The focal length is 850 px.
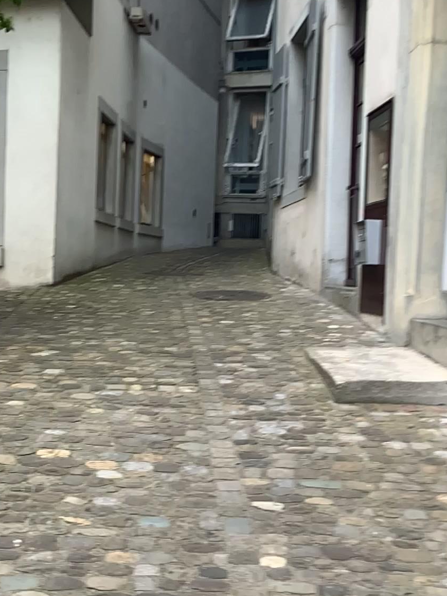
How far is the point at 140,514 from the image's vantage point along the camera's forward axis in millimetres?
2846

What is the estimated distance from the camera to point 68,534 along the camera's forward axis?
8.78 ft

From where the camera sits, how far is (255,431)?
3709mm

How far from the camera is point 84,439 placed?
11.4ft

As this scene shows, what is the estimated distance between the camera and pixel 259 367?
15.5ft

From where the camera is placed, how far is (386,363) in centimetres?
450

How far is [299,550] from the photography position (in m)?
2.66

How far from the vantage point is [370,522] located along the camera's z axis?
9.46ft

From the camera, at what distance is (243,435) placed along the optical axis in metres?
3.65
